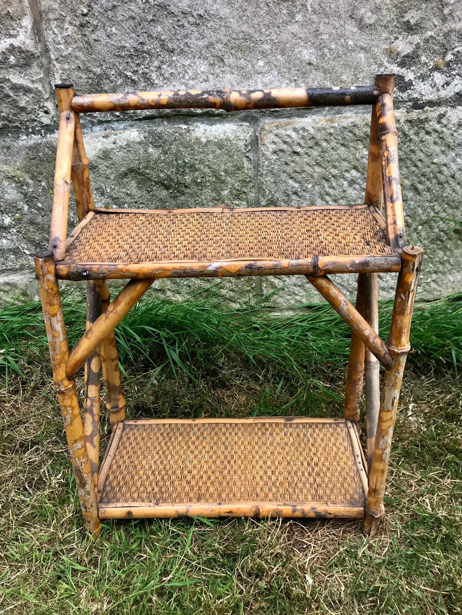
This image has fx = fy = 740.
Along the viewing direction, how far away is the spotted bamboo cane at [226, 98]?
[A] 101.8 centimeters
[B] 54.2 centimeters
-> A
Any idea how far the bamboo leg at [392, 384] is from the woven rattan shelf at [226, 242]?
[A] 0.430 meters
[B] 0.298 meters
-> B
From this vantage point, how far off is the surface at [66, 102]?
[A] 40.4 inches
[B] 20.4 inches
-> A
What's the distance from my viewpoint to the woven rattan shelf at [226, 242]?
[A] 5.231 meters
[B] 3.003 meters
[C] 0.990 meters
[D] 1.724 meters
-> C
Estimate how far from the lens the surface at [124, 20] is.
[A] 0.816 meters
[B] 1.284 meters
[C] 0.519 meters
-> B
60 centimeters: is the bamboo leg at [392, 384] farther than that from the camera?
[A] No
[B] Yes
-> B
